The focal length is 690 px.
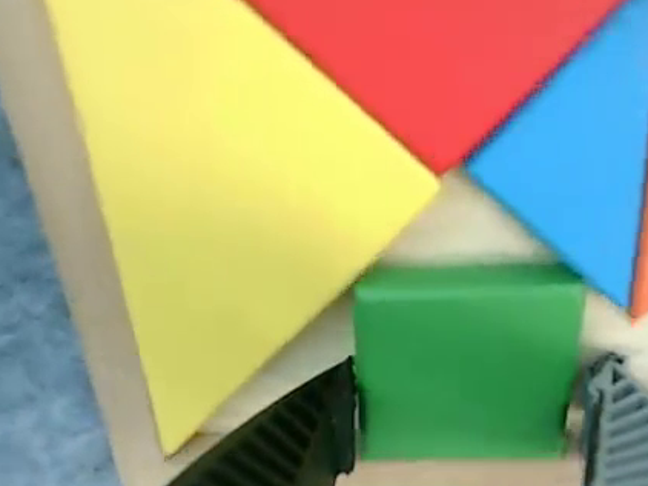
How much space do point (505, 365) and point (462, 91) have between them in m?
0.042

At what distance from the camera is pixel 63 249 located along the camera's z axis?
104mm

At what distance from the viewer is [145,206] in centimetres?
9.9

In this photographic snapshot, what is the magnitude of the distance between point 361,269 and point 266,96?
27 mm

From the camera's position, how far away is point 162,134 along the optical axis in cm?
9.4

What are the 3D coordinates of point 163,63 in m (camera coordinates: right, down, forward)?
(-0.020, -0.022, 0.090)

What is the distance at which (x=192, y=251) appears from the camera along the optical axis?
0.101 m

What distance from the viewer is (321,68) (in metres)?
0.088

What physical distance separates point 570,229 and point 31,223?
8.1cm

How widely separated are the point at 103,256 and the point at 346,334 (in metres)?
0.039

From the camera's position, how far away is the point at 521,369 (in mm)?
104

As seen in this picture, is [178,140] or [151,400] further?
[151,400]

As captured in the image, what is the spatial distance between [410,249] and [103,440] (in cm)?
6.9

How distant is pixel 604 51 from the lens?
0.083 meters

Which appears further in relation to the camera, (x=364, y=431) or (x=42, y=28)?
(x=364, y=431)

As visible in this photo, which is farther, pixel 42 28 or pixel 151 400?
pixel 151 400

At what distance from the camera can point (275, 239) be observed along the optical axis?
0.099 meters

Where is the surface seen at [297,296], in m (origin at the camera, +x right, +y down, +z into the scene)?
(-0.004, 0.008, 0.102)

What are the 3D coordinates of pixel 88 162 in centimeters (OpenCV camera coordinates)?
(-3.1, -1.1, 9.7)

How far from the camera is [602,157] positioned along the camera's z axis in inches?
3.49
